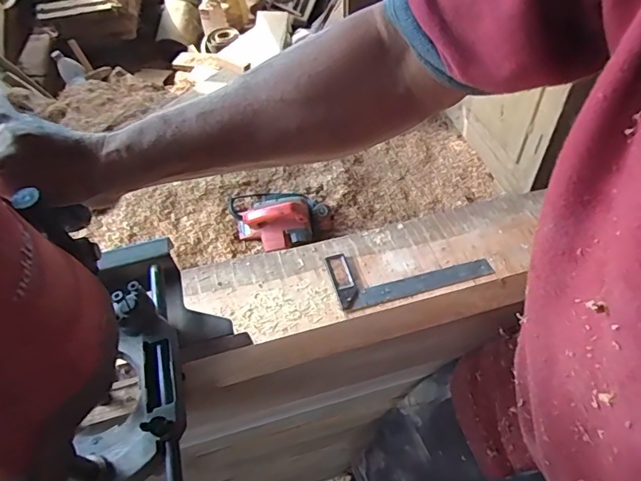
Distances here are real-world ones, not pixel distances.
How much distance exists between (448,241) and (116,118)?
1.187 meters

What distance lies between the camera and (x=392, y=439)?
63.7 cm

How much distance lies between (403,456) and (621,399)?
0.478 metres

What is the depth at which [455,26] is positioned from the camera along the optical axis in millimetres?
270

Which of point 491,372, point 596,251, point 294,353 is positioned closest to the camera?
point 596,251

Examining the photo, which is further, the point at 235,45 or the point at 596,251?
the point at 235,45

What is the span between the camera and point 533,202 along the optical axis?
1.001 metres

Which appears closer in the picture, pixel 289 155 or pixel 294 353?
pixel 289 155

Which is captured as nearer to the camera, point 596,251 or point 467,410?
point 596,251

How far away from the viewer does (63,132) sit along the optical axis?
0.333 metres

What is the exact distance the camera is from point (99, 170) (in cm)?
33.2

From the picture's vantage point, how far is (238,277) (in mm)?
923

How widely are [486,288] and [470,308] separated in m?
0.028

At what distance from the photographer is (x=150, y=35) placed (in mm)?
2359

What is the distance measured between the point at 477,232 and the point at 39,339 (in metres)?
0.866

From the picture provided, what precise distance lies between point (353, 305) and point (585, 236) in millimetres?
635

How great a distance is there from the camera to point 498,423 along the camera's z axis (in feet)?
1.421

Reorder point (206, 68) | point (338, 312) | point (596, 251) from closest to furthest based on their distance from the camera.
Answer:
1. point (596, 251)
2. point (338, 312)
3. point (206, 68)

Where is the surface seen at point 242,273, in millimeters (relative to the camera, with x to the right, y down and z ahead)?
(-155, 66, 927)

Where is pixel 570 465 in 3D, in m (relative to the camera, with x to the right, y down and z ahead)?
(0.147, 0.132, 0.275)

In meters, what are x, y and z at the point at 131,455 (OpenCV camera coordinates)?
(-0.141, 0.160, 0.349)

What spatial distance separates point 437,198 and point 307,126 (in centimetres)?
130.1

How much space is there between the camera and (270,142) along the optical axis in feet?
1.116
